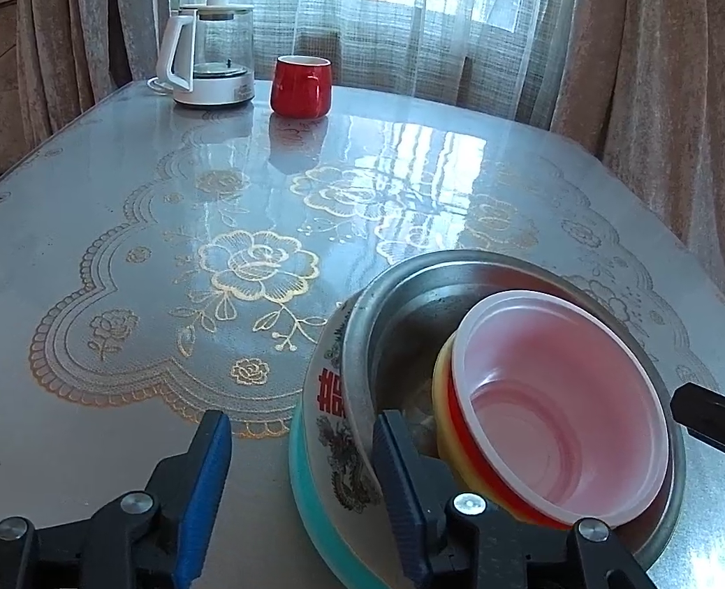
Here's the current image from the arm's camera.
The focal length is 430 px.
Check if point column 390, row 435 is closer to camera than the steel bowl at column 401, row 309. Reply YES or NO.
YES
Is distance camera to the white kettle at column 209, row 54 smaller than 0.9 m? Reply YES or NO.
YES
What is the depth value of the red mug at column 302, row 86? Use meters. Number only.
0.547
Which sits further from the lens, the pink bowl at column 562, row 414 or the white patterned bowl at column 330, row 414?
pink bowl
